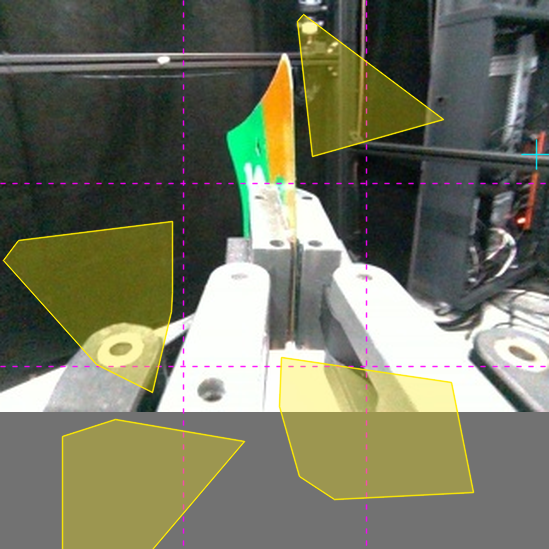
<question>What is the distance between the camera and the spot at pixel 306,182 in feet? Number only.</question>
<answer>4.7</answer>
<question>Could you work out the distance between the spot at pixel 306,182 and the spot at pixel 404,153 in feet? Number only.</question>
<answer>1.2</answer>
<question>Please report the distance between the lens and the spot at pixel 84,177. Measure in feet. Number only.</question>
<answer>3.3</answer>
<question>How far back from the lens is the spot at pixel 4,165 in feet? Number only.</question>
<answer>2.9</answer>
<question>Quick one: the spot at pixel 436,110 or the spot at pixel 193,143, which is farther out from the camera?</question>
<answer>spot at pixel 436,110</answer>
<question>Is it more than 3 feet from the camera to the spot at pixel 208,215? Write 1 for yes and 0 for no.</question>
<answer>1</answer>
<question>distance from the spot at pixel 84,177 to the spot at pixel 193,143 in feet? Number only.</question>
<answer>1.1</answer>
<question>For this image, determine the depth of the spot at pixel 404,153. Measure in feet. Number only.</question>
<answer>4.0</answer>
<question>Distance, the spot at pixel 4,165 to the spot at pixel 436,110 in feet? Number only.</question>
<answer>4.5</answer>
